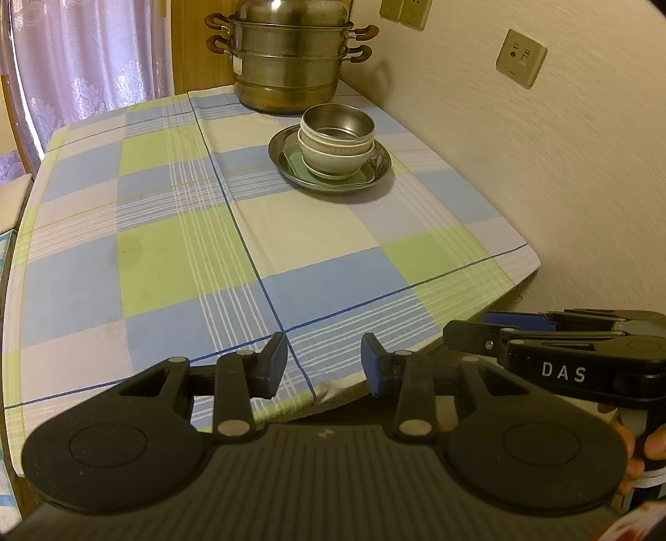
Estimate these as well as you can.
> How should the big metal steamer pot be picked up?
By its side handles, keeping it level.
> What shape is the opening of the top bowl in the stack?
The opening of the top bowl is round.
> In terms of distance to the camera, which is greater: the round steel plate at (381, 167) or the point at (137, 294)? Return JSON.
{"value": "round steel plate at (381, 167)"}
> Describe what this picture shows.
A gripper faces a table with a blue, green and white checked tablecloth, on which stand a stack of bowls and plates and a tall metal steamer pot next to a wall.
